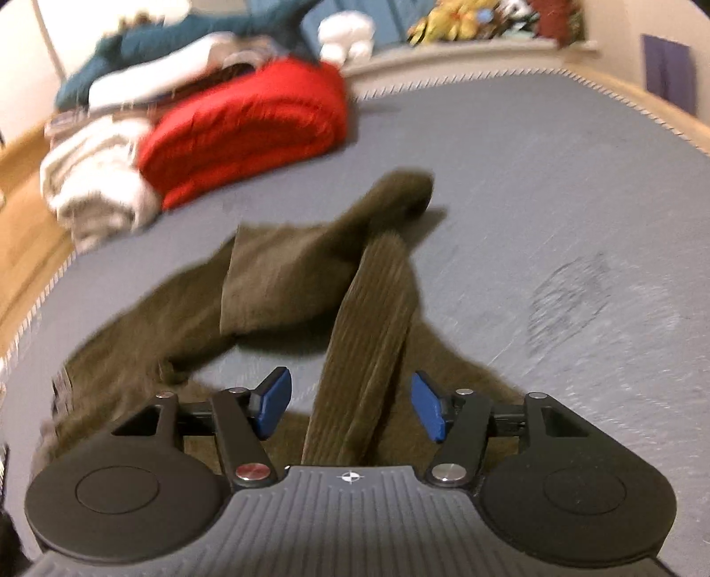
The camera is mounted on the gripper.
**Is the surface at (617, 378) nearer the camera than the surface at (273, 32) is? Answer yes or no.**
yes

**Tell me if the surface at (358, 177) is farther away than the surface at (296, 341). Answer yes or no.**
yes

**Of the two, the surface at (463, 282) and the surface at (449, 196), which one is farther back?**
surface at (449, 196)

